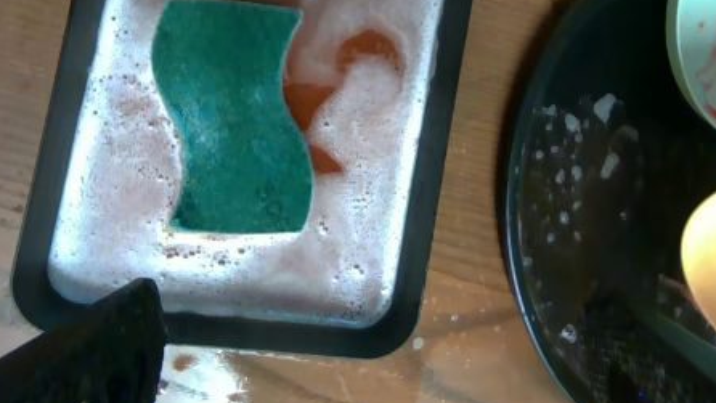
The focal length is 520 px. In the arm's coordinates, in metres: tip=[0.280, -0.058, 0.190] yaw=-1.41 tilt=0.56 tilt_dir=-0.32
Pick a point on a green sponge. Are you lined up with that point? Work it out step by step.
Green sponge: at (220, 44)
Spot straight below the gripper: (272, 201)
Gap right in the image ~ -0.027 m
Gap up in the image ~ 0.077 m
Image right, in the arm's axes = (cos(yaw), sin(yaw)) = (cos(-1.41), sin(-1.41)) = (0.160, -0.987)
Image up, in the arm's axes = (-sin(yaw), cos(yaw)) = (0.987, 0.160)
Move = gap right * image right + gap up * image up = -0.027 * (0.160, -0.987) + 0.077 * (0.987, 0.160) = (0.072, 0.039) m
Goal = tip + move = (0.280, -0.058) + (0.072, 0.039) = (0.352, -0.019) m
Length of the move = sqrt(0.072**2 + 0.039**2) = 0.082 m
Lined up (within 0.02 m)? 0.082 >= 0.02, so no
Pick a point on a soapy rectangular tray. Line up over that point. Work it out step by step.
Soapy rectangular tray: at (325, 339)
Spot straight below the gripper: (272, 201)
Gap right in the image ~ 0.031 m
Gap up in the image ~ -0.076 m
Image right, in the arm's axes = (cos(yaw), sin(yaw)) = (cos(-1.41), sin(-1.41)) = (0.160, -0.987)
Image up, in the arm's axes = (-sin(yaw), cos(yaw)) = (0.987, 0.160)
Move = gap right * image right + gap up * image up = 0.031 * (0.160, -0.987) + (-0.076) * (0.987, 0.160) = (-0.070, -0.043) m
Goal = tip + move = (0.280, -0.058) + (-0.070, -0.043) = (0.210, -0.101) m
Length of the move = sqrt((-0.070)**2 + (-0.043)**2) = 0.082 m
Lined up to begin with (within 0.02 m)? 0.082 >= 0.02, so no
